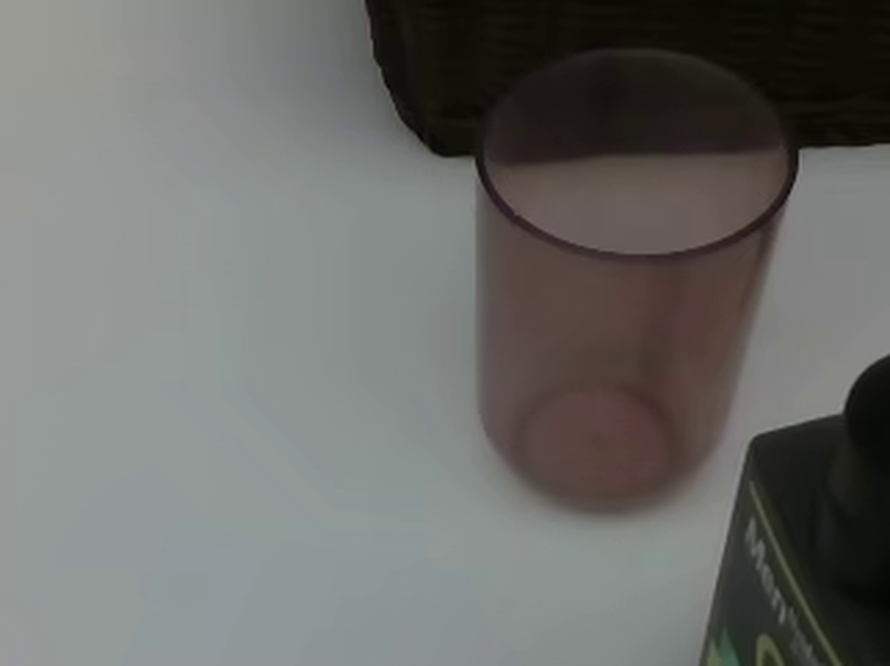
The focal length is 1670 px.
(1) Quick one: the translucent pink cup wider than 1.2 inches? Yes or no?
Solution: Yes
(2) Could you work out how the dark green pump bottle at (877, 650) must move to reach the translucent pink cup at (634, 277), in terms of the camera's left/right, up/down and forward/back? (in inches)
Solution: 1.1 to the left, 2.8 up, 2.7 forward
